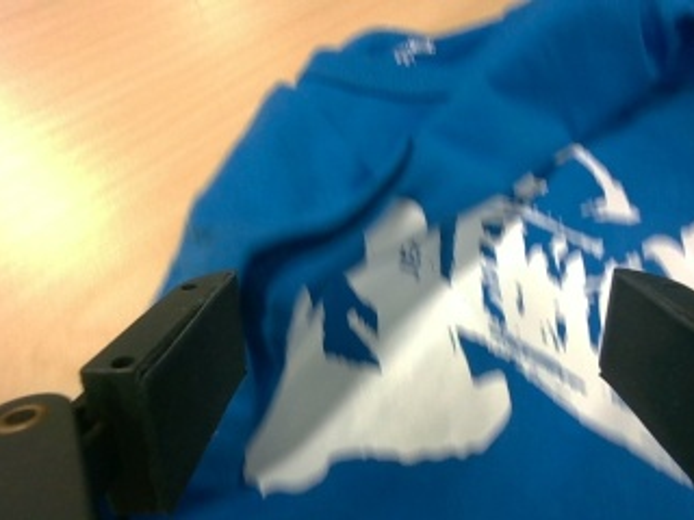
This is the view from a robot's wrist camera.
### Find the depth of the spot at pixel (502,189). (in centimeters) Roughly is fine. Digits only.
17

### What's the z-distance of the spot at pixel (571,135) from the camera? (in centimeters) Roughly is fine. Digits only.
18

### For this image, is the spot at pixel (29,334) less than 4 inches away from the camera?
no

